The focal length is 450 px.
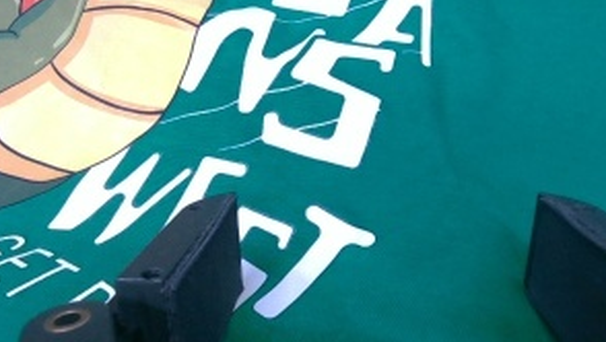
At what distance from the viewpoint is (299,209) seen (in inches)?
4.86

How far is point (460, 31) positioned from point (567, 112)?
1.89 inches

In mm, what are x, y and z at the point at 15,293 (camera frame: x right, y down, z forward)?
(-63, 27, 104)

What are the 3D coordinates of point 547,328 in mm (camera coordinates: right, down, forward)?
(50, 32, 86)

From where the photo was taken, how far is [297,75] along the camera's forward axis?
0.157 meters

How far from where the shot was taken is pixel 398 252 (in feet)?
0.333

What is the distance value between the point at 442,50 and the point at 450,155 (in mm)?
44

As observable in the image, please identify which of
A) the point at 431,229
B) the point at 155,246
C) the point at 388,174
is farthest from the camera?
the point at 388,174

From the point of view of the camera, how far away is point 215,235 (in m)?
0.083

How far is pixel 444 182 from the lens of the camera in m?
0.130

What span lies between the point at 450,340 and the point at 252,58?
115mm

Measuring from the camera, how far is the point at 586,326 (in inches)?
2.89

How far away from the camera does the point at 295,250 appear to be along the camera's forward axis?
0.109 m

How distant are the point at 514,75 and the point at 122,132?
0.132m

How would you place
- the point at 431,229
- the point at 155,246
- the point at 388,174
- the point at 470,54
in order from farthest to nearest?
the point at 470,54, the point at 388,174, the point at 431,229, the point at 155,246

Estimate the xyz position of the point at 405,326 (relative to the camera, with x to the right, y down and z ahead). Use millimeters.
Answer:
(21, 32, 89)

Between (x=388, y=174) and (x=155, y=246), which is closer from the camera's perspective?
(x=155, y=246)

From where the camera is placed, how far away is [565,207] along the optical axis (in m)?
0.082

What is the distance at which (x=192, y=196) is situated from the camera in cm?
13.3

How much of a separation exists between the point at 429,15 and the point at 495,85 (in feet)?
0.127

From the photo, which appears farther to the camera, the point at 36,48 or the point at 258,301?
the point at 36,48

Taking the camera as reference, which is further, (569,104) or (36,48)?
(36,48)
